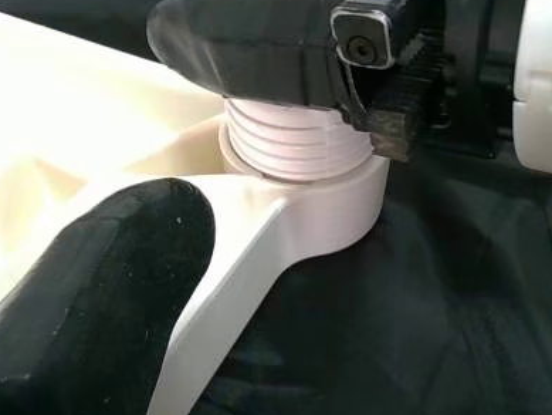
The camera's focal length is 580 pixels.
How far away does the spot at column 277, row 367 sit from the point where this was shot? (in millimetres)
174
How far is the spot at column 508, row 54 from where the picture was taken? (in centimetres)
9.4
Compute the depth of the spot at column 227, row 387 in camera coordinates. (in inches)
6.7
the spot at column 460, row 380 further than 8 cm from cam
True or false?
true
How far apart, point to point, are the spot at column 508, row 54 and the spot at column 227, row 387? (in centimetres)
12.2
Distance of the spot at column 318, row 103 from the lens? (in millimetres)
123
